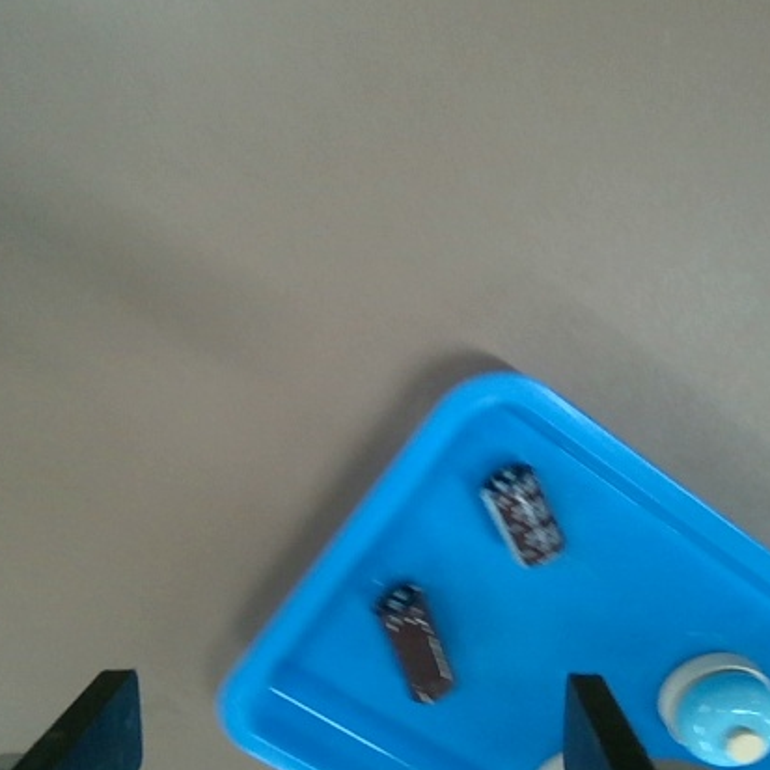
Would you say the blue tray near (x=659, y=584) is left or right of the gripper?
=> right
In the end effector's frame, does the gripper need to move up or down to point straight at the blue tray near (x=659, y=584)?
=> down
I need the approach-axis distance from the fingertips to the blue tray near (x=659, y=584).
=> approximately 23.6 centimetres
